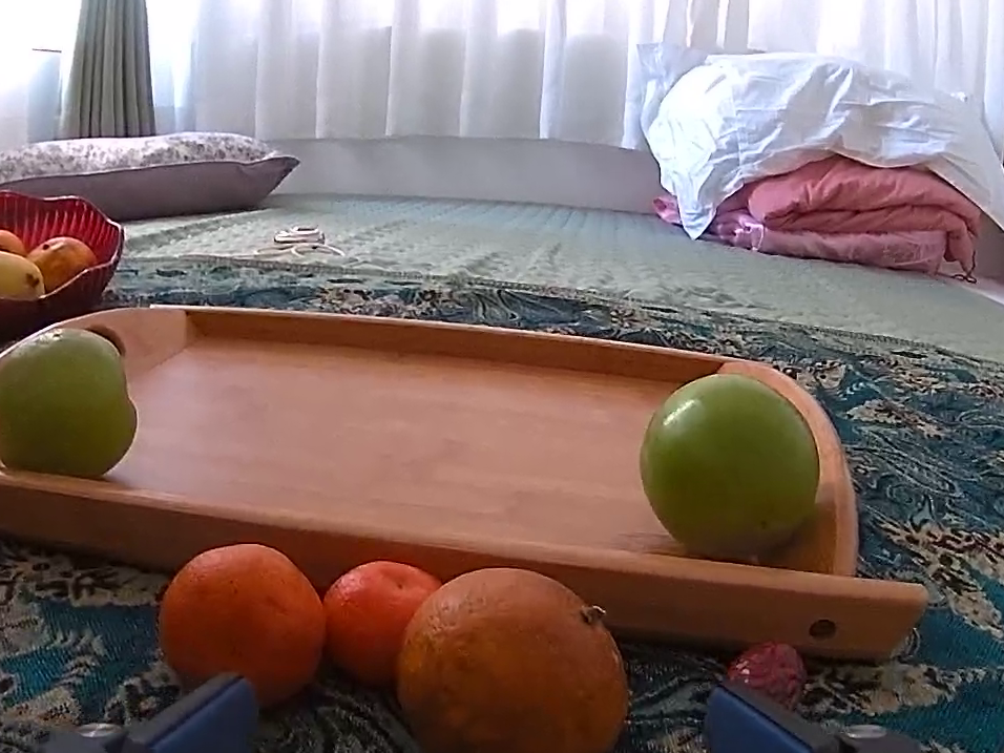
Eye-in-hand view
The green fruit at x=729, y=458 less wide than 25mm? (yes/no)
no
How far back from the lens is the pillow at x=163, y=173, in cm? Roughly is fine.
127
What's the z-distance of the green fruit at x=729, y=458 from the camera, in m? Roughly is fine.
0.22
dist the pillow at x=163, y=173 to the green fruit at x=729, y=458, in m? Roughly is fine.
1.37
